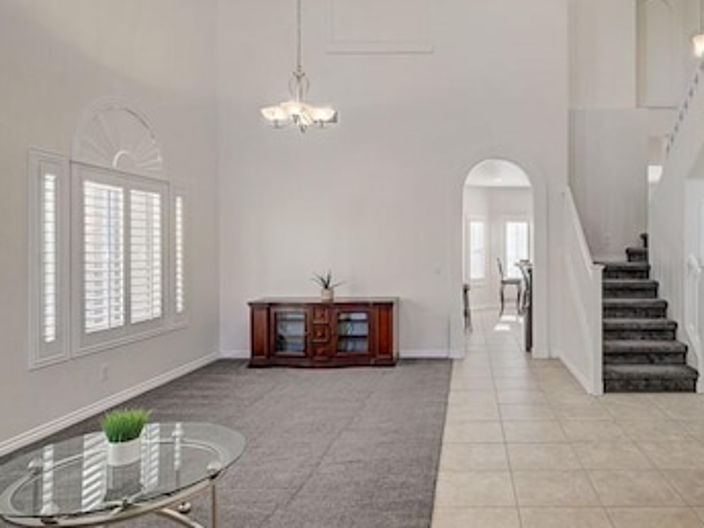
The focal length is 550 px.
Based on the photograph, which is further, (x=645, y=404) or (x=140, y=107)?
(x=140, y=107)

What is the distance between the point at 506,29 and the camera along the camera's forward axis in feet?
22.5

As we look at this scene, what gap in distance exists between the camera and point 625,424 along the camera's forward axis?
416 centimetres

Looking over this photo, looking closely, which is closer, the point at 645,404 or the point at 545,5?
the point at 645,404

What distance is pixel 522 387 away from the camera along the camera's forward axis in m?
5.48

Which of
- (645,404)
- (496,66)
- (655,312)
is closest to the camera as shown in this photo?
(645,404)

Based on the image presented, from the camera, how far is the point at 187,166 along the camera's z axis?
688 cm

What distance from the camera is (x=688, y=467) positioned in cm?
326

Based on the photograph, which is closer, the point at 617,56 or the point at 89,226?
the point at 89,226

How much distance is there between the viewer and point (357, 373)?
255 inches

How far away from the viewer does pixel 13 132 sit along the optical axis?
449cm

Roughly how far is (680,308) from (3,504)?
18.7ft

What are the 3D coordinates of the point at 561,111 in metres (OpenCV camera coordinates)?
(2.74, -1.99, 6.71)

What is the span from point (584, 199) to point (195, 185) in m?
5.33

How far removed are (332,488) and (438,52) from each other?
5652 millimetres

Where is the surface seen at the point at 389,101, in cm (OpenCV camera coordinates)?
(55, -213, 721)

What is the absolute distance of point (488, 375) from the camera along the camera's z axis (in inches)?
240

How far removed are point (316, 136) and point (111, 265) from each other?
121 inches

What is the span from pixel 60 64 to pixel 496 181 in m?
8.96

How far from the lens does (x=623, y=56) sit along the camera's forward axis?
7.68m

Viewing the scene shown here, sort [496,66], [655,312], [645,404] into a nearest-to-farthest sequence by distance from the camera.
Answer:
[645,404]
[655,312]
[496,66]

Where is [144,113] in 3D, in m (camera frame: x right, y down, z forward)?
(-1.97, -1.50, 6.02)

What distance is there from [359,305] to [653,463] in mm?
4062
